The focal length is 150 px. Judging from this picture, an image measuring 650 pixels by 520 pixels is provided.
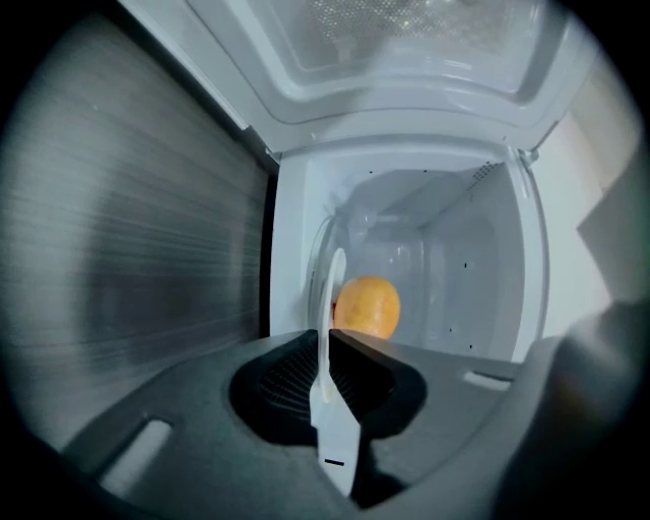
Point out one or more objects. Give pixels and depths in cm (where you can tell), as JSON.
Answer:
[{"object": "white plate", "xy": [333, 285]}, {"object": "round orange fruit", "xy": [366, 308], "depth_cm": 11.8}]

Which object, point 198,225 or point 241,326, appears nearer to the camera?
point 198,225

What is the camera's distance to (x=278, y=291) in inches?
4.45

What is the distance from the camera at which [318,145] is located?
0.357 ft

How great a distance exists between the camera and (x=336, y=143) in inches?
4.13

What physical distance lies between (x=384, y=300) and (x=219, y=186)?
15.5cm

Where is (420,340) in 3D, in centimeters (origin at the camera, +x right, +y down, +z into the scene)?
(18.7, 16.3, 24.6)

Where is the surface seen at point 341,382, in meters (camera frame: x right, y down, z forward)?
(0.012, 0.084, 0.086)

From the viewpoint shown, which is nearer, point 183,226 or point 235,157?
point 183,226

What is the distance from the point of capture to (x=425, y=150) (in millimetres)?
90

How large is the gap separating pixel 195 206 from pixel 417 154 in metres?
0.162

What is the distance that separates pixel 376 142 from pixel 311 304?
14.0 centimetres

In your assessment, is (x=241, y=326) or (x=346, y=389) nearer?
(x=346, y=389)

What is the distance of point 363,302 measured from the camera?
119mm

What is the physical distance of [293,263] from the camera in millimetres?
112

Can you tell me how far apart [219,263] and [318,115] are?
0.124 m

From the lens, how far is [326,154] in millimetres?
112

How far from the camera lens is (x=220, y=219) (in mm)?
96
